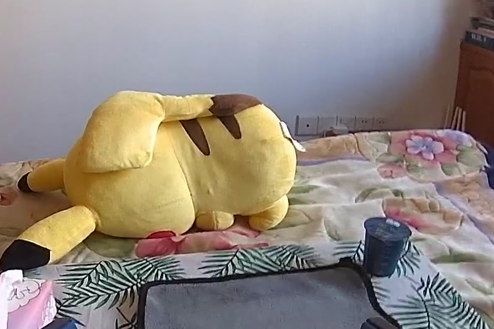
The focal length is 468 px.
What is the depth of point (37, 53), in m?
1.469
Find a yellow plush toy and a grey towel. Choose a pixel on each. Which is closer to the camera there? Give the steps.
Yellow plush toy: pixel (181, 171), depth ≈ 70.0 cm
Grey towel: pixel (256, 321), depth ≈ 50.6 cm
Compare the depths: 50.6 < 70.0
Closer to the camera: grey towel
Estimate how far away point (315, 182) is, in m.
0.897
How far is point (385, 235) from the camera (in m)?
0.582
